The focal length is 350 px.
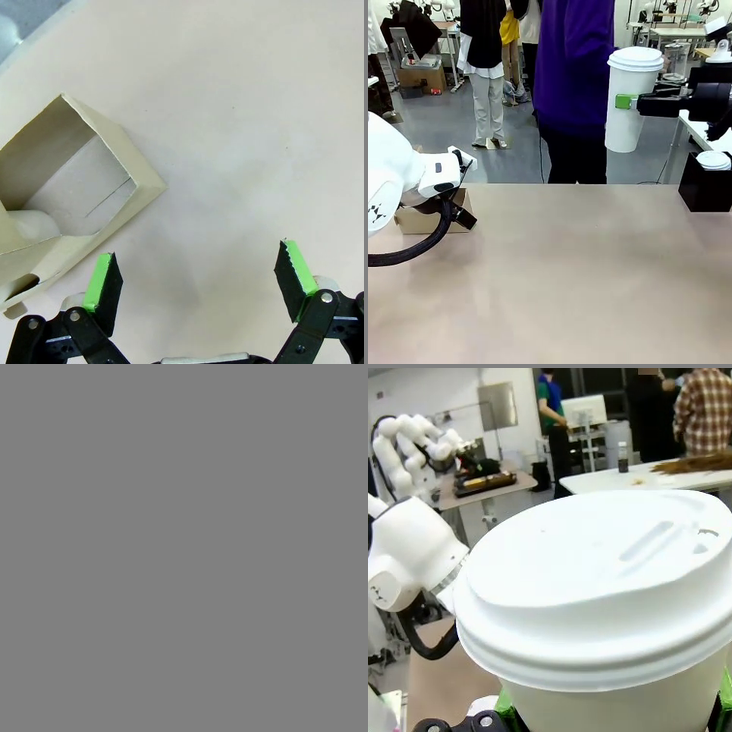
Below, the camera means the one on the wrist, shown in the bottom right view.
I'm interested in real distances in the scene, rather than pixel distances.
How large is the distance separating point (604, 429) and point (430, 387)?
275.2 centimetres

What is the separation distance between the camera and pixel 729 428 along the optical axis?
2149 millimetres

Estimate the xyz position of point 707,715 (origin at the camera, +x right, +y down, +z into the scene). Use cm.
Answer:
(4.7, 5.0, 9.2)

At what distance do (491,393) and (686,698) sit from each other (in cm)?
564.5

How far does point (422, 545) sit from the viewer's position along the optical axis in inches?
18.25

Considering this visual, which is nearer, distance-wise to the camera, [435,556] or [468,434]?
[435,556]

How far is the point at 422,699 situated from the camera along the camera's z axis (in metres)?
0.655

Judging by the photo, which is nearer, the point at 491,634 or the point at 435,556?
the point at 491,634

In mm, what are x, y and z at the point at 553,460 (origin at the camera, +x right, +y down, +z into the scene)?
(25, -1100, 4258)

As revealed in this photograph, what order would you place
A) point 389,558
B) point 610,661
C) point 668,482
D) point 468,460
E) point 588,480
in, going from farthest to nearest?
point 468,460, point 588,480, point 668,482, point 389,558, point 610,661

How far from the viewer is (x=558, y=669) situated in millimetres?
67

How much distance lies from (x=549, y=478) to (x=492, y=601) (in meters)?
4.888

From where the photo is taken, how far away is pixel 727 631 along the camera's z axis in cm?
6.8

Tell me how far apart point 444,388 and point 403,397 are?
671mm

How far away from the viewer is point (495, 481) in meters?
2.082

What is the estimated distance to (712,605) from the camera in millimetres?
68

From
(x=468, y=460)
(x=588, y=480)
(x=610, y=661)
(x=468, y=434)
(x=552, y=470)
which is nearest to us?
(x=610, y=661)

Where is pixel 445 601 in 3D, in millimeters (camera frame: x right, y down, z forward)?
(-144, 69, 469)

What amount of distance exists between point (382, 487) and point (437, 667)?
227.9 cm

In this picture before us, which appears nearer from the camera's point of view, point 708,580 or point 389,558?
point 708,580

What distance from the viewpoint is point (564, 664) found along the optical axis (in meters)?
0.066

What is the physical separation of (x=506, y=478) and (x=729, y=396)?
5.217 ft

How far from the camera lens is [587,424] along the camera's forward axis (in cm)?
452.6
